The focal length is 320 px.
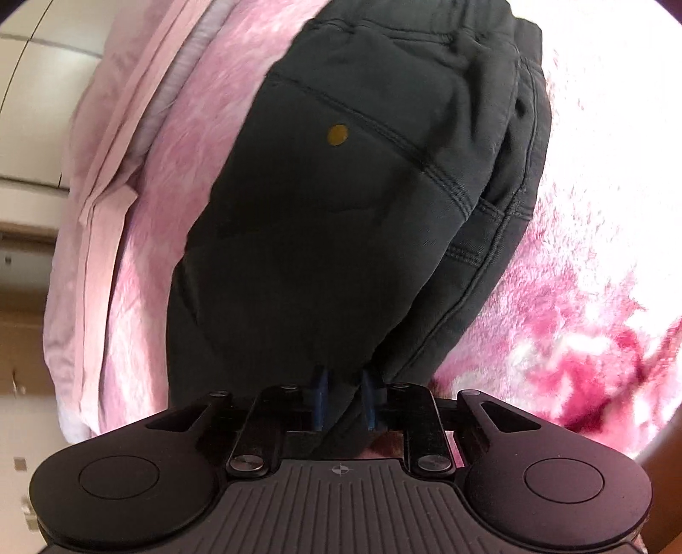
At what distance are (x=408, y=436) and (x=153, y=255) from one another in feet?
1.882

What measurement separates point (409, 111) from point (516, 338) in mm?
134

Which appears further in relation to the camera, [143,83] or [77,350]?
[77,350]

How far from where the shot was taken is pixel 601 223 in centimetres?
12.3

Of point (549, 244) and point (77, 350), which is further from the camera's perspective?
point (77, 350)

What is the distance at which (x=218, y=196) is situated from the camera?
7.73 inches

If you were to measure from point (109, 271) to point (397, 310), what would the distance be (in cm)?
74.0

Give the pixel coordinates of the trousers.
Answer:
(341, 212)

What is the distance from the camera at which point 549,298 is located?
14.1 cm

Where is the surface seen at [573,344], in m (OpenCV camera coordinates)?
(0.118, 0.024, 0.131)

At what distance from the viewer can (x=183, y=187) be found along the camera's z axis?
0.451 metres

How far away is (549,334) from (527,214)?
0.064m

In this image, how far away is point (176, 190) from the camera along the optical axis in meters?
0.468

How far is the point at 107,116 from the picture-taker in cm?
45.8

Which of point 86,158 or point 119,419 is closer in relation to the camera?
point 86,158

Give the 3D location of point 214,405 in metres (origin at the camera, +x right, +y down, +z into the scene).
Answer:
(-0.036, 0.031, 0.082)

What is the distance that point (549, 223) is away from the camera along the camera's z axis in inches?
5.61

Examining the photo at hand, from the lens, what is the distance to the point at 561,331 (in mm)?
135
